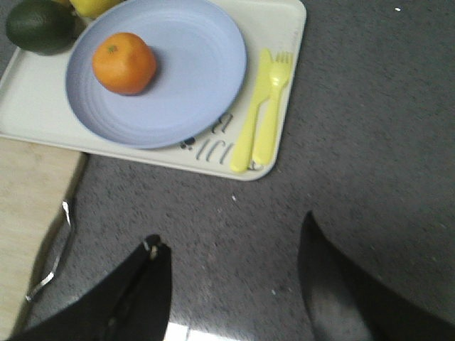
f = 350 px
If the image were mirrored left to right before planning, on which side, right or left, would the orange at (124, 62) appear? Right.
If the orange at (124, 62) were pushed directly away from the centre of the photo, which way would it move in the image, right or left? Left.
